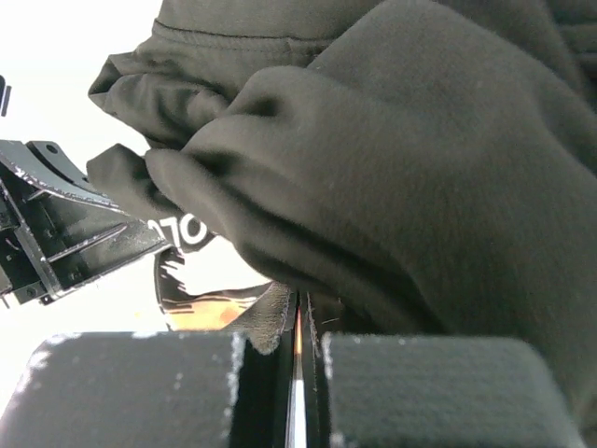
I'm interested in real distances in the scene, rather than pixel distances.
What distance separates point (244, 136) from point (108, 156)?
Approximately 103 mm.
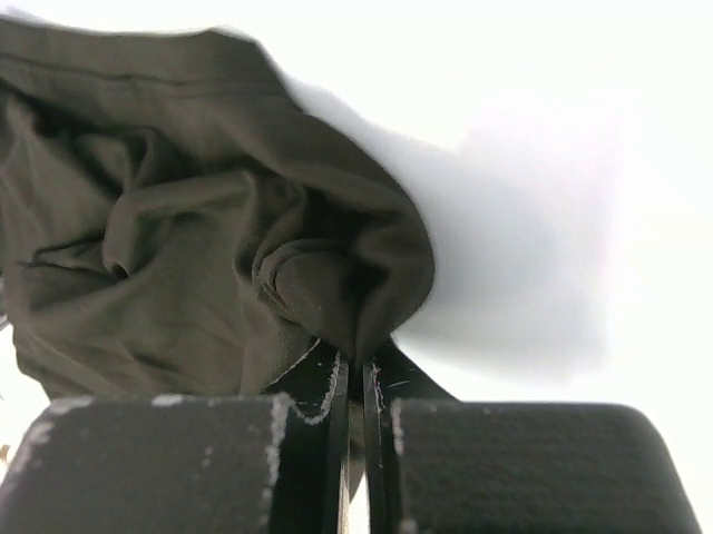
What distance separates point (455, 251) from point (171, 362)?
Approximately 146 mm.
